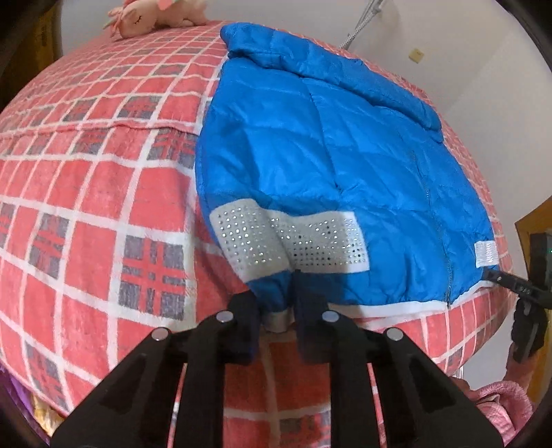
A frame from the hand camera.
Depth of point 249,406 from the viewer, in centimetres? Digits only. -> 8.6
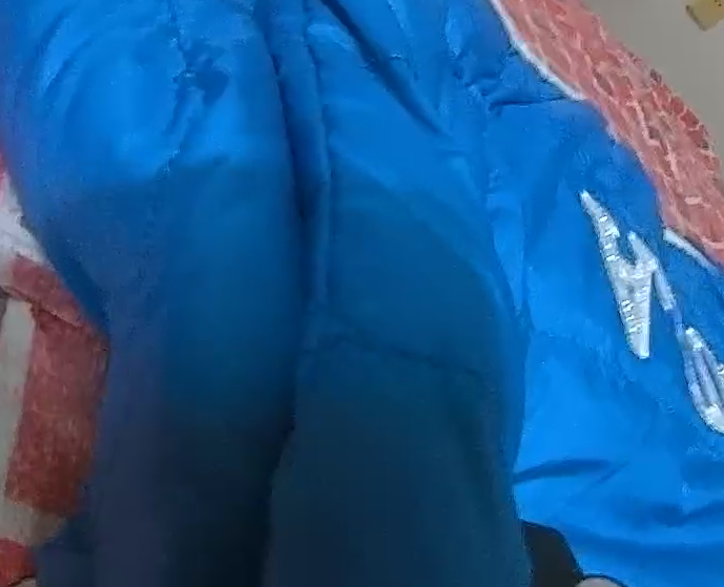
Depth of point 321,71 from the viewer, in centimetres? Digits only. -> 10.2
